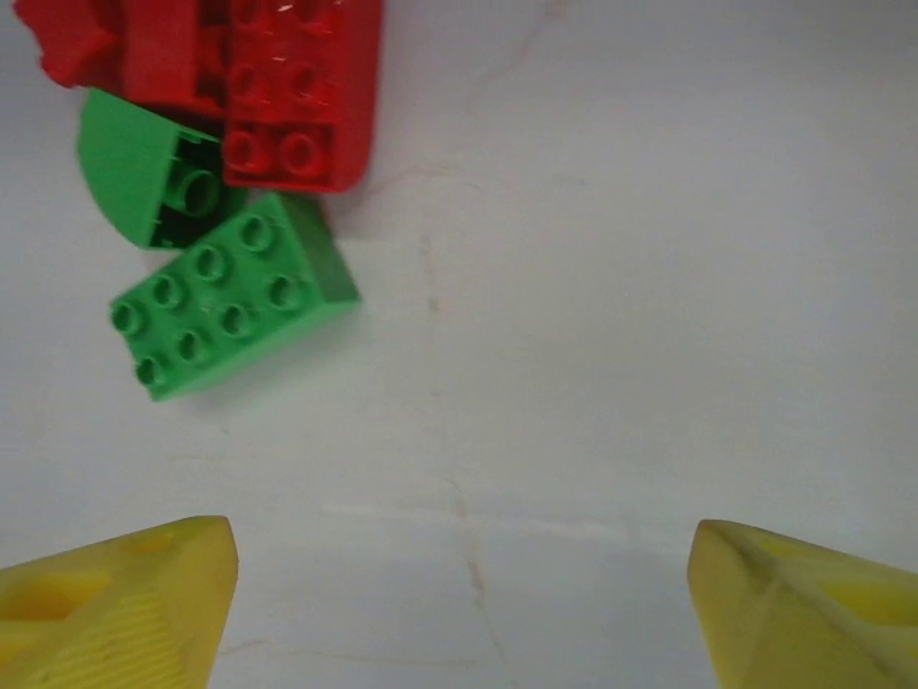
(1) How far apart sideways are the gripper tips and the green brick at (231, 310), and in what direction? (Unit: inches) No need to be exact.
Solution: About 2 inches left, I think.
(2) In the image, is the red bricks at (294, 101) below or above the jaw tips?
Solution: The red bricks at (294, 101) appears above the jaw tips in the image.
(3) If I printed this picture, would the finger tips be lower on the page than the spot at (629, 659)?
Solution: No.
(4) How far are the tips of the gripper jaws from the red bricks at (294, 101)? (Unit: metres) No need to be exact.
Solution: About 0.10 metres from the red bricks at (294, 101).
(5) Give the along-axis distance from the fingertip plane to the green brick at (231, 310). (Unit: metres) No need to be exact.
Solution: 0.06 metres forward.
